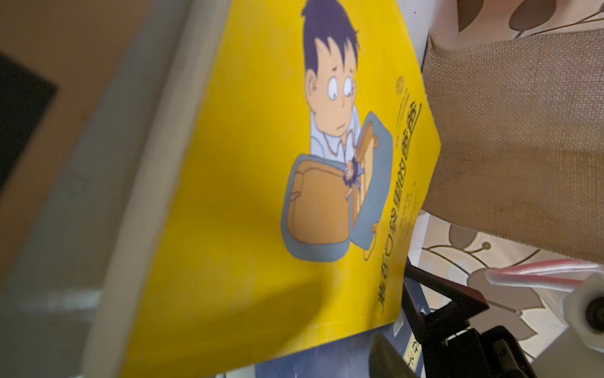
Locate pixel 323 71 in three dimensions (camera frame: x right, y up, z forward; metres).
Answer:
(0.007, 0.038, 0.091)

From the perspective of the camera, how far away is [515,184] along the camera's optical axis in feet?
0.821

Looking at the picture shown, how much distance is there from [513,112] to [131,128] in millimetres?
316

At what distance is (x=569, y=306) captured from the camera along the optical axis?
16.8 cm

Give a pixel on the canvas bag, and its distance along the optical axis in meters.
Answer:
(544, 132), 0.247 meters

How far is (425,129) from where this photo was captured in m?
0.206

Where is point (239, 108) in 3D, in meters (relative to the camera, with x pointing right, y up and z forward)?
(-0.016, 0.019, 0.066)

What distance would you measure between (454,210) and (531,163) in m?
0.075

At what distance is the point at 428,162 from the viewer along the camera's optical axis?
0.753 feet

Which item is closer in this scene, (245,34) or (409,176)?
(245,34)

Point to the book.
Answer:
(265,172)

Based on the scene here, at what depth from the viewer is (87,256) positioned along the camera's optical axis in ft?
0.192

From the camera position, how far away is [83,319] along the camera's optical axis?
6.0cm

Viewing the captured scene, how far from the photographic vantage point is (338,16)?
0.305ft

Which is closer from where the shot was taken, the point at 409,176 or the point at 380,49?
the point at 380,49

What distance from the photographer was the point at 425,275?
0.239m

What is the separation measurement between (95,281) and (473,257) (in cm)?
72.8

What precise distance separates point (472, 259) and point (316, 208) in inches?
26.13

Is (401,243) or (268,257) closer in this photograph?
(268,257)
